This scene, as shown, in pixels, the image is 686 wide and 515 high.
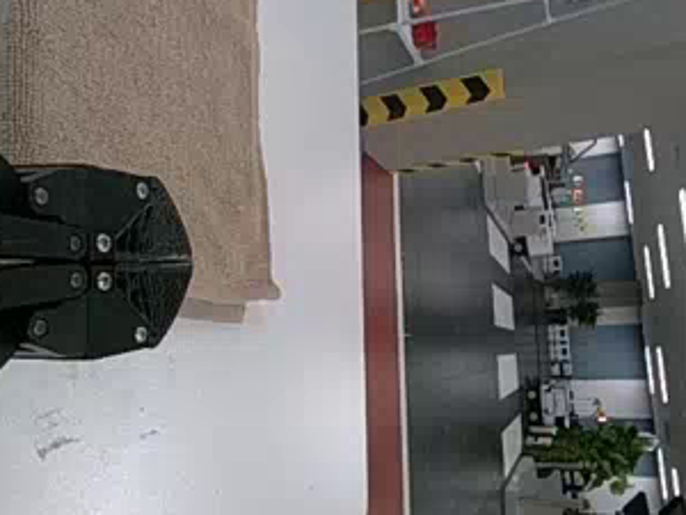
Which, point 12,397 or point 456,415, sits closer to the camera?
point 12,397

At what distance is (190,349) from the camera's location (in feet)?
0.92

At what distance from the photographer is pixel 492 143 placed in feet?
8.61

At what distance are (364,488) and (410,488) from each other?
283.1 cm

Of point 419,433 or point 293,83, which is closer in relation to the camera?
point 293,83

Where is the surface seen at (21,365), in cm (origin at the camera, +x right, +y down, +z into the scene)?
(-12.7, 4.3, 19.8)

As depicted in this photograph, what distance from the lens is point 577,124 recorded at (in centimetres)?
241.2

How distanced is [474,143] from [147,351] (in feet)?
8.48

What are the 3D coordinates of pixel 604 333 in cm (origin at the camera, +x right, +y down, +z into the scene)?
(654.7, 188.7, 1215.9)

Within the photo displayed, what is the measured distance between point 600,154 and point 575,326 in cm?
434.2

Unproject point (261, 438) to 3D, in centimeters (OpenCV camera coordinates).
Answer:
(-5.3, 11.9, 32.8)

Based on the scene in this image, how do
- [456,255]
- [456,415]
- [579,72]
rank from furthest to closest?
[456,255], [456,415], [579,72]

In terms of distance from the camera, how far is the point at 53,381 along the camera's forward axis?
0.683 feet

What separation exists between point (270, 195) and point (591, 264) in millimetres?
13446

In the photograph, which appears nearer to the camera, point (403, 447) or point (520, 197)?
point (403, 447)

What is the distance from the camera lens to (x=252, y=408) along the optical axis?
32.3 cm

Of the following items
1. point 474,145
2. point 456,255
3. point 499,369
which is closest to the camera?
point 474,145

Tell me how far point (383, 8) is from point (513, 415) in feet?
20.10

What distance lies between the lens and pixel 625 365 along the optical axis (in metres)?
11.83

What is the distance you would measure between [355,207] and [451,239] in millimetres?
4175

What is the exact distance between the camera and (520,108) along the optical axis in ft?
7.38

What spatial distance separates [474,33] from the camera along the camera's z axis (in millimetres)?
2154

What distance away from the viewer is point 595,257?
1216.8 cm
